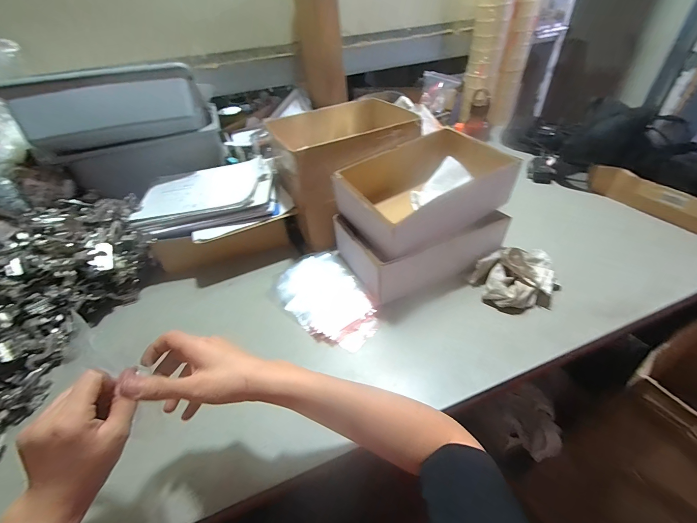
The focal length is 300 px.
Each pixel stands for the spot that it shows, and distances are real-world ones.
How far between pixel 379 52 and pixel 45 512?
1.222 meters

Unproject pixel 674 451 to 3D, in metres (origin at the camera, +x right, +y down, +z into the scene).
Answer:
(0.569, 0.331, 0.528)

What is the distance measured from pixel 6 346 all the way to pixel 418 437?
0.645 metres

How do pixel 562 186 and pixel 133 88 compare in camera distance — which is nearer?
pixel 133 88

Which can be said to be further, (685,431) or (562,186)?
(562,186)

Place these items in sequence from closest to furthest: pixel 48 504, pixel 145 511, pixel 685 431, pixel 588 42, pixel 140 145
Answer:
pixel 48 504 < pixel 145 511 < pixel 685 431 < pixel 140 145 < pixel 588 42

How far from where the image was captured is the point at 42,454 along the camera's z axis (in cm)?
26.0

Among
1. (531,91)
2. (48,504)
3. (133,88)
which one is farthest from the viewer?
(531,91)

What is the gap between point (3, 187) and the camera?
0.672m

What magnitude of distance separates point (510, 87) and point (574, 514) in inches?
53.26

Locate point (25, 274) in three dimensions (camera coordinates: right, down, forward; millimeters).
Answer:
(-597, 24, 560)

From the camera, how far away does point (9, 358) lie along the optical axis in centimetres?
48.3

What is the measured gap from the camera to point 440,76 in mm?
1089

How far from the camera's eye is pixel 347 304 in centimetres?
57.6

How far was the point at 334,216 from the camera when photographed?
663 mm

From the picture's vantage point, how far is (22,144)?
66.1 centimetres

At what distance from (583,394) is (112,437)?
3.203 ft

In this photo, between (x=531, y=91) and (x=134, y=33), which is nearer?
(x=134, y=33)

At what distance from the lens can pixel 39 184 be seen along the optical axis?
0.704 m

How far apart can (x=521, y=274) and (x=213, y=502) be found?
592 millimetres

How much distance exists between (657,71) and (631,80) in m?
0.134

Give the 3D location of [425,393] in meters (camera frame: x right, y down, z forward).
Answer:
(0.117, 0.201, 0.462)

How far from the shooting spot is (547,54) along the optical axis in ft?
3.935
